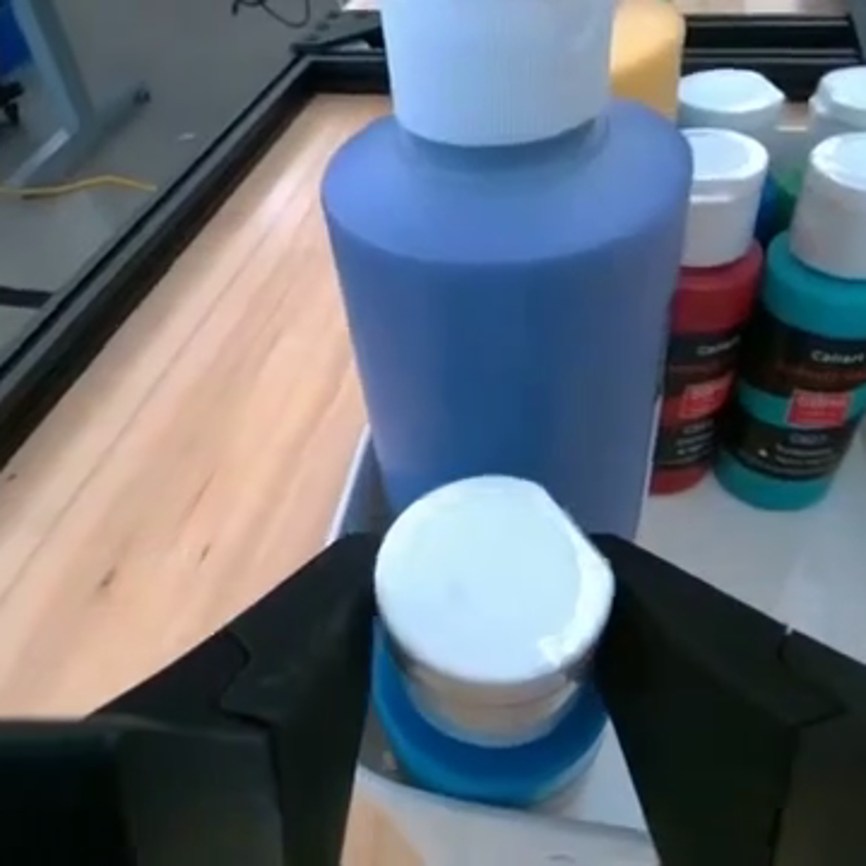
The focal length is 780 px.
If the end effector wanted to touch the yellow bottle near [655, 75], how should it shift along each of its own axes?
Right: 3.2 centimetres, up: 6.9 centimetres, forward: 5.1 centimetres

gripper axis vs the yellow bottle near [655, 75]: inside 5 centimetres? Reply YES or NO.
NO

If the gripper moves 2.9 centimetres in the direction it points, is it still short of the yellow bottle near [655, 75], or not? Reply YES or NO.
YES

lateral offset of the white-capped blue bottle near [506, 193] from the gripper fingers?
Right: 0.1 centimetres

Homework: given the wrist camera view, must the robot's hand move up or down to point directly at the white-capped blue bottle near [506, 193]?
Up

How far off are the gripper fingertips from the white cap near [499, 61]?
6.5 centimetres

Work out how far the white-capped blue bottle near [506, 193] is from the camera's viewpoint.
9.2 centimetres

